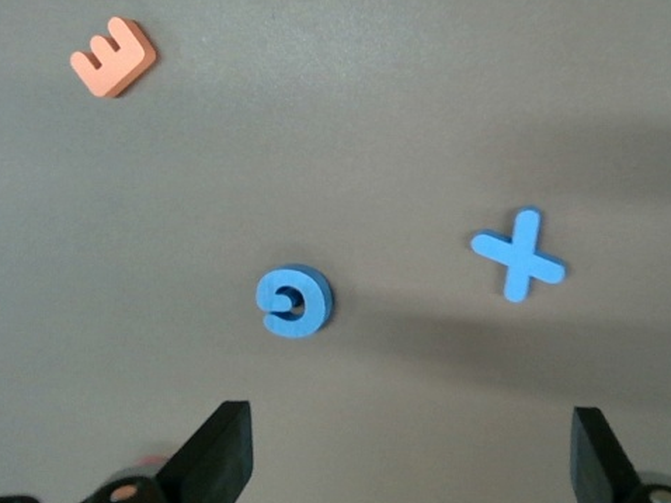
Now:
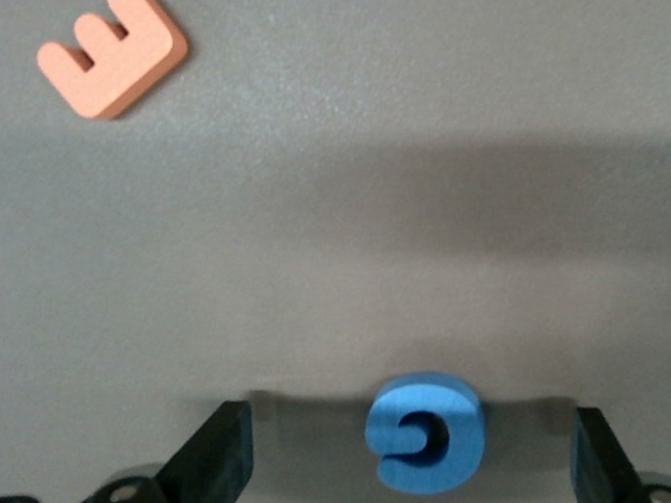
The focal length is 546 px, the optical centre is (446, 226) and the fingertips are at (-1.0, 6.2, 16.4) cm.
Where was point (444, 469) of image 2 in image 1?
[302, 323]
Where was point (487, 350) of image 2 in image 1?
[333, 253]
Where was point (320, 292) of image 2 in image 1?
[234, 210]
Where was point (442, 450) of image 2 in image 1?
[301, 311]
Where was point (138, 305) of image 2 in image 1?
[130, 211]
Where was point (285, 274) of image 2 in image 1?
[214, 197]
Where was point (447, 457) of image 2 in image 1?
[303, 315]
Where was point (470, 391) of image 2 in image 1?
[322, 278]
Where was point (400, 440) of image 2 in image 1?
[276, 303]
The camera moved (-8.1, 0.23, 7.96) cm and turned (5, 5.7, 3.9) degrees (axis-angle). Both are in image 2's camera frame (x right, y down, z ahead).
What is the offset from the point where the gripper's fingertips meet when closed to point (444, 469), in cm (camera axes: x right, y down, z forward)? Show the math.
In image 1: (302, 323)
Lens distortion: small
Without the rotation = (302, 323) rotated by (-5, -5.7, -3.9) degrees = (248, 389)
Disparity in x = 248 - 444 = -196 px
Pixels from centre = 248 - 446 = -198 px
Depth = (focal length · move right - pixels from centre · move ahead) / disparity = (546 · (-8.1) - (-198) · 7.96) / (-196) = (-4422.6 - (-1576.08)) / (-196) = -2846.52 / (-196) = 14.5 cm
Right of the camera = (x - centre x) · depth / focal length = (444 - 446) · 14.5 / 546 = -0.1 cm
Down from the camera = (y - centre y) · depth / focal length = (469 - 226) · 14.5 / 546 = 6.5 cm
Offset = (right, down, depth) - fingertips = (-0.1, 6.5, 14.5) - (-1.0, 6.2, 16.4) = (0.9, 0.3, -1.9) cm
Between the fingers? yes
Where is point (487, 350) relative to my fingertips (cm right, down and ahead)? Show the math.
In image 1: (333, 253)
Lens distortion: small
Without the rotation = (333, 253) rotated by (-5, -5.7, -3.9) degrees = (278, 312)
Disparity in x = 278 - 487 = -209 px
Pixels from centre = 278 - 446 = -168 px
Depth = (focal length · move right - pixels from centre · move ahead) / disparity = (546 · (-8.1) - (-168) · 7.96) / (-209) = (-4422.6 - (-1337.28)) / (-209) = -3085.32 / (-209) = 14.8 cm
Right of the camera = (x - centre x) · depth / focal length = (487 - 446) · 14.8 / 546 = 1.1 cm
Down from the camera = (y - centre y) · depth / focal length = (350 - 226) · 14.8 / 546 = 3.4 cm
Offset = (right, down, depth) - fingertips = (1.1, 3.4, 14.8) - (-1.0, 6.2, 16.4) = (2.1, -2.8, -1.6) cm
Between the fingers? no
